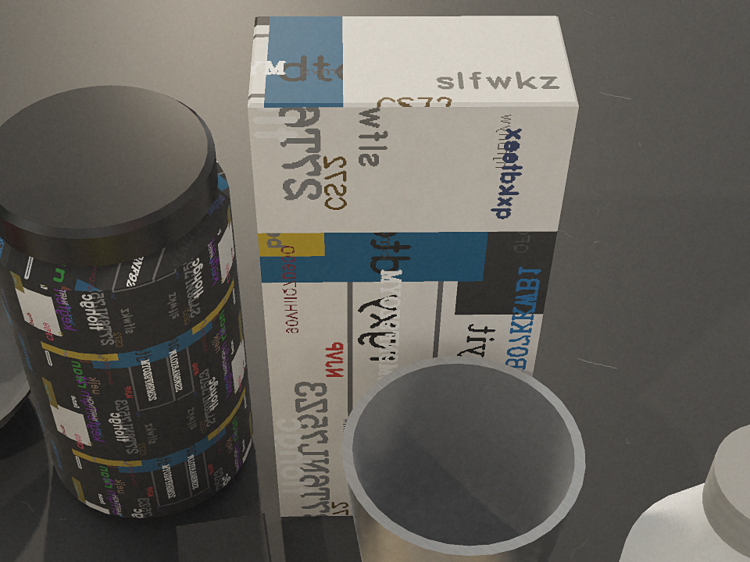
Question: Quick one: the jar at x=126, y=297 or the spot at x=302, y=541, which is farther out from the camera?
Answer: the spot at x=302, y=541

Question: From the box at x=398, y=210, how far is the spot at x=70, y=328 in centimetres?
Answer: approximately 10.7 cm

Question: Depth estimate for the spot at x=564, y=493, please. Give it in centimetres.
Answer: approximately 33.7 cm

Question: Depth-wise, the box at x=398, y=210 or the spot at x=0, y=310: which comes first?
Answer: the box at x=398, y=210

Question: Quick one: depth of the spot at x=393, y=368 in centimetres?
Answer: approximately 37.2 cm

Question: From the viewpoint of this shot, is the spot at x=394, y=248 under 50 cm away? Reply YES or NO.
Answer: YES

Question: Between the jar at x=126, y=297 and the spot at x=393, y=368, what's the distance in centimetres?
Answer: approximately 8.7 cm

Question: Estimate the distance from the camera to the spot at x=333, y=213. Give it in centimetres.
Answer: approximately 32.4 cm

